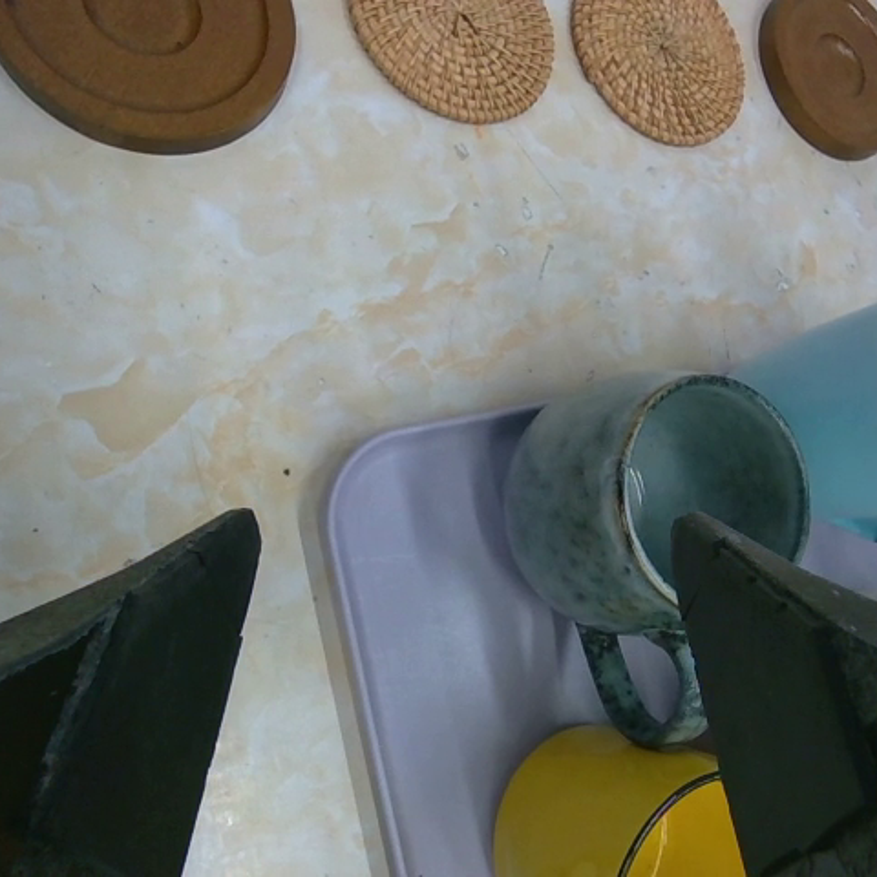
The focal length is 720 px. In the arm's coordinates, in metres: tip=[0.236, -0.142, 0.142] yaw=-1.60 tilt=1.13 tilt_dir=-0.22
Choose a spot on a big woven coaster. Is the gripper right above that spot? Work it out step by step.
Big woven coaster: at (470, 59)
Spot straight below the gripper: (344, 561)
Error right in the image ≈ 0.047 m
Error up in the image ≈ 0.220 m
Image right, in the arm's axes = (cos(yaw), sin(yaw)) = (cos(-1.60), sin(-1.60)) = (-0.029, -1.000)
Image up, in the arm's axes = (-sin(yaw), cos(yaw)) = (1.000, -0.029)
Move = error right * image right + error up * image up = 0.047 * (-0.029, -1.000) + 0.220 * (1.000, -0.029) = (0.219, -0.053) m
Goal = tip + move = (0.236, -0.142) + (0.219, -0.053) = (0.455, -0.195) m
Distance to move = sqrt(0.219^2 + (-0.053)^2) = 0.225 m
Lined up (within 0.02 m)? 0.225 >= 0.02, so no
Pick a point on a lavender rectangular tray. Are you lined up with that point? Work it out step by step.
Lavender rectangular tray: at (470, 671)
Spot straight below the gripper: (344, 561)
Error right in the image ≈ 0.052 m
Error up in the image ≈ -0.040 m
Image right, in the arm's axes = (cos(yaw), sin(yaw)) = (cos(-1.60), sin(-1.60)) = (-0.029, -1.000)
Image up, in the arm's axes = (-sin(yaw), cos(yaw)) = (1.000, -0.029)
Move = error right * image right + error up * image up = 0.052 * (-0.029, -1.000) + (-0.040) * (1.000, -0.029) = (-0.042, -0.051) m
Goal = tip + move = (0.236, -0.142) + (-0.042, -0.051) = (0.194, -0.193) m
Distance to move = sqrt((-0.042)^2 + (-0.051)^2) = 0.066 m
Lined up (within 0.02 m)? 0.066 >= 0.02, so no
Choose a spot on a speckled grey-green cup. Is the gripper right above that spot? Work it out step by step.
Speckled grey-green cup: at (709, 455)
Spot straight below the gripper: (344, 561)
Error right in the image ≈ 0.132 m
Error up in the image ≈ 0.040 m
Image right, in the arm's axes = (cos(yaw), sin(yaw)) = (cos(-1.60), sin(-1.60)) = (-0.029, -1.000)
Image up, in the arm's axes = (-sin(yaw), cos(yaw)) = (1.000, -0.029)
Move = error right * image right + error up * image up = 0.132 * (-0.029, -1.000) + 0.040 * (1.000, -0.029) = (0.036, -0.133) m
Goal = tip + move = (0.236, -0.142) + (0.036, -0.133) = (0.272, -0.275) m
Distance to move = sqrt(0.036^2 + (-0.133)^2) = 0.138 m
Lined up (within 0.02 m)? 0.138 >= 0.02, so no
